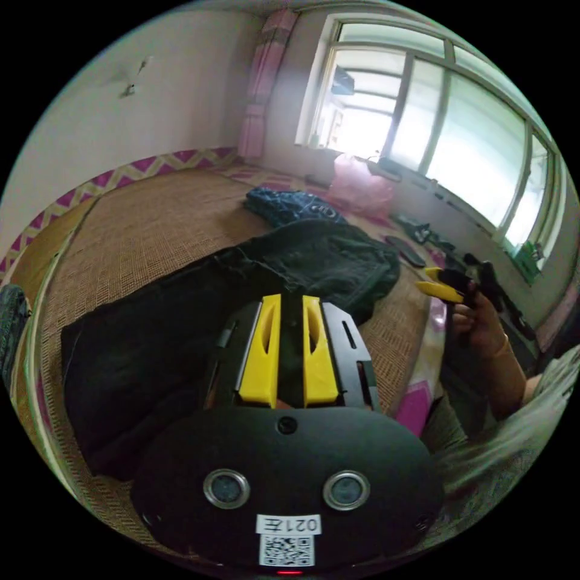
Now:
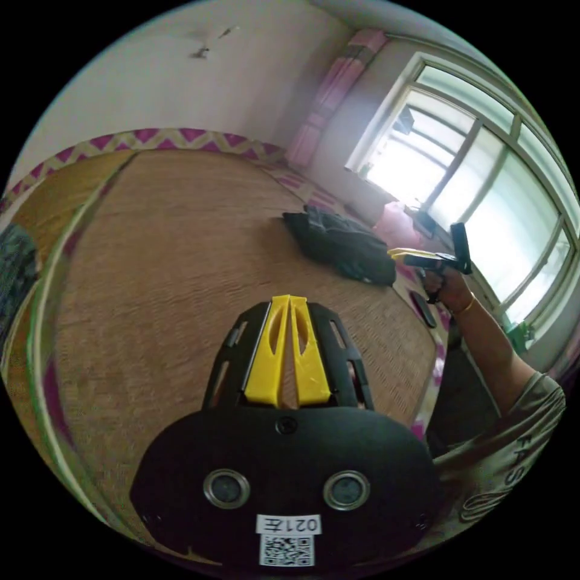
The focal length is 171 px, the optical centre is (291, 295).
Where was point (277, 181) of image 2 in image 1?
[226, 178]
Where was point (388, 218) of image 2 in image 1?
[341, 172]
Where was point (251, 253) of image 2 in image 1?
[175, 243]
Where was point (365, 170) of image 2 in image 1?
[314, 139]
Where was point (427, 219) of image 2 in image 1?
[389, 164]
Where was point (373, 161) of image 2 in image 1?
[320, 129]
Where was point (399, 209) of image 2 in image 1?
[349, 160]
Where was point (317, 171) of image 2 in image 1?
[271, 157]
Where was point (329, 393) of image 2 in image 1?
on the gripper
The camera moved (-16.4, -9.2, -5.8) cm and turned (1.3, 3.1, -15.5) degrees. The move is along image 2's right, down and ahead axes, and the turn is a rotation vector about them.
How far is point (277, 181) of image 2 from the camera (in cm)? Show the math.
In image 1: (226, 178)
Lens distortion: too large to triangulate
Depth by eye ~ 97.6 cm
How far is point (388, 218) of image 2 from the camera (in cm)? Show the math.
In image 1: (341, 172)
Lens distortion: too large to triangulate
Depth by eye ~ 80.6 cm
